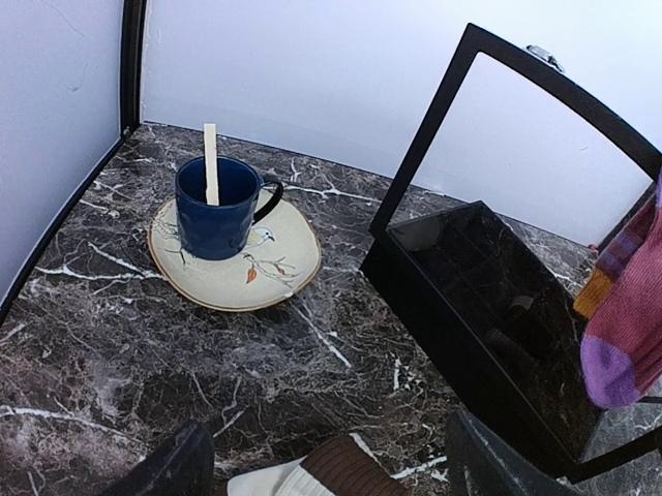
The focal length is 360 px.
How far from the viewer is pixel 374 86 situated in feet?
1.789

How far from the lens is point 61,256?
0.330 meters

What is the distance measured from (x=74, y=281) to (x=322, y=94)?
46.3 centimetres

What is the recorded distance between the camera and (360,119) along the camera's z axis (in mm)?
589

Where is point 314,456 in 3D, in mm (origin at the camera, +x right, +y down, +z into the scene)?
(-6, 158, 240)

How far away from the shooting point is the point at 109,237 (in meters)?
0.371

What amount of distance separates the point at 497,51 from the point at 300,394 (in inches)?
13.10

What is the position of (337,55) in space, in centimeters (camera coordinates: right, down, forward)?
(2.4, -30.9, 50.9)

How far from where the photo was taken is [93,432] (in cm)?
22.9

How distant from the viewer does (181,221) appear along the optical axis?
1.130 ft

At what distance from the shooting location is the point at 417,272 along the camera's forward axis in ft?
1.193

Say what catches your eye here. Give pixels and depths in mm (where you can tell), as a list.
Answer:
- dark blue cup (215,205)
- beige saucer (279,271): 401 mm

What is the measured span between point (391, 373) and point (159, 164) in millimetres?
429

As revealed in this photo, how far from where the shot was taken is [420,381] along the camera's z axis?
363mm

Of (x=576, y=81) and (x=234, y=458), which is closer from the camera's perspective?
(x=234, y=458)

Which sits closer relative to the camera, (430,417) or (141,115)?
(430,417)

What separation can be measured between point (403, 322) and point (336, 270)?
4.17 inches

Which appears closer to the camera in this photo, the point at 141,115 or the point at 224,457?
the point at 224,457
